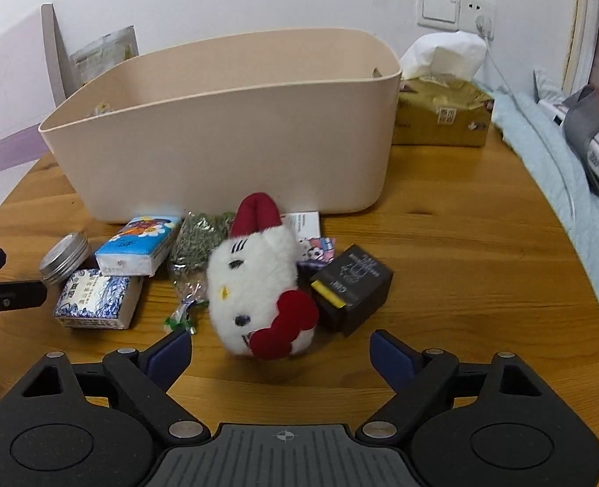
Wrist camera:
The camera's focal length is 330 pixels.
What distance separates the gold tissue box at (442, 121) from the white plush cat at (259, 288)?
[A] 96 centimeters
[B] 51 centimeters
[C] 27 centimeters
[C]
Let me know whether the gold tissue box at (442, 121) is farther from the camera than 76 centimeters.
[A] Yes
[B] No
[B]
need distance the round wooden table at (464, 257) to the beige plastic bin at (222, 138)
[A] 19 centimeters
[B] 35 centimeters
[A]
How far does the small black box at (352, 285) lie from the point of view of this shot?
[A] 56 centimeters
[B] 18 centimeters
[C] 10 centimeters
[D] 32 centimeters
[B]
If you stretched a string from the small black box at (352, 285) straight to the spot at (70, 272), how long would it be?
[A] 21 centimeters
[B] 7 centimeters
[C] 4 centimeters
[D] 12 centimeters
[A]
